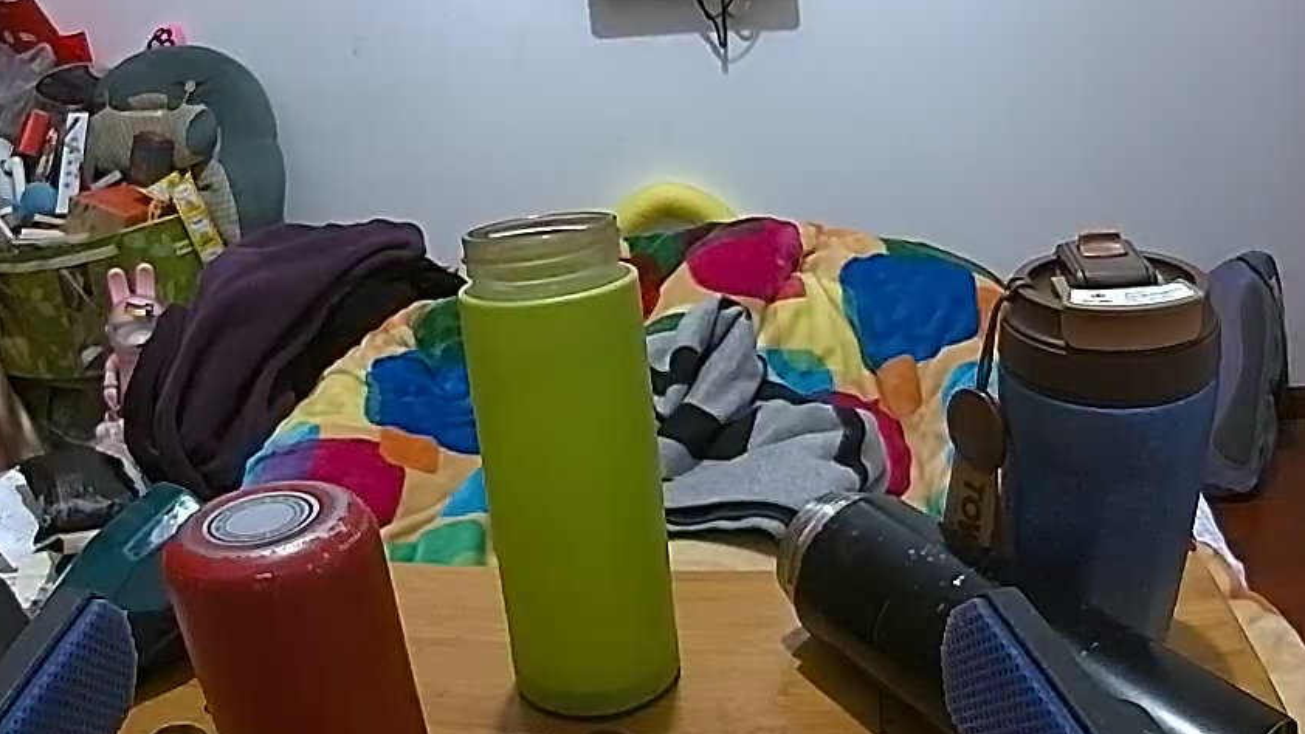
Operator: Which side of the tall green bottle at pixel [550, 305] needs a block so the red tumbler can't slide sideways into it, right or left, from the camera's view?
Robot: left
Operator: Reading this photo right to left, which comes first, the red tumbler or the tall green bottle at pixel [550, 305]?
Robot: the tall green bottle
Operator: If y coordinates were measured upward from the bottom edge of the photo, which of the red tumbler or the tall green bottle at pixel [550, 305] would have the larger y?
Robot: the tall green bottle
